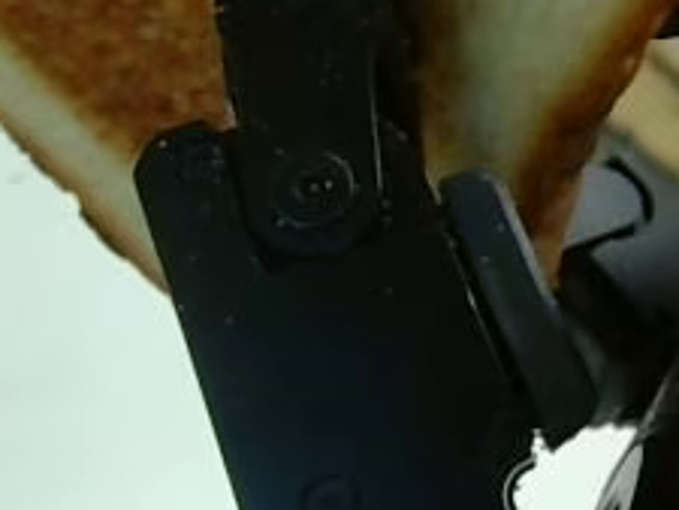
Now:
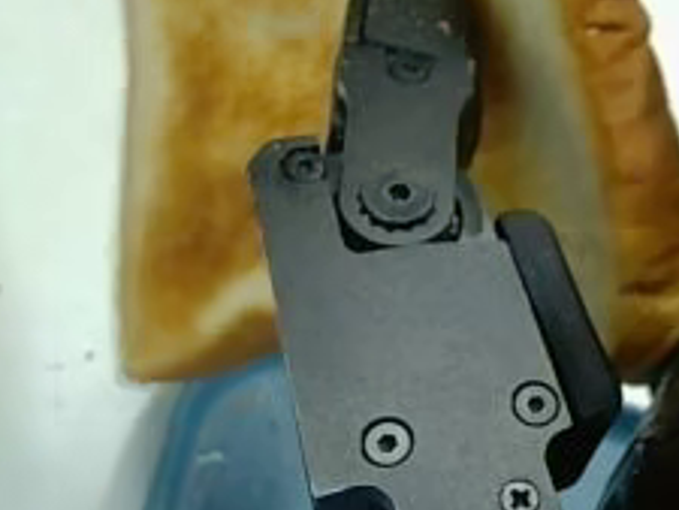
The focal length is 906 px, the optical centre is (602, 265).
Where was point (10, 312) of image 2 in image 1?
out of view
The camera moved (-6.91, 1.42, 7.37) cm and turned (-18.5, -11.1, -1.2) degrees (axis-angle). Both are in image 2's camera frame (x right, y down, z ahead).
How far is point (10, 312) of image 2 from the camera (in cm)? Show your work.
Same point in image 1: out of view, so can't triangulate
Estimated depth ≈ 19.8 cm
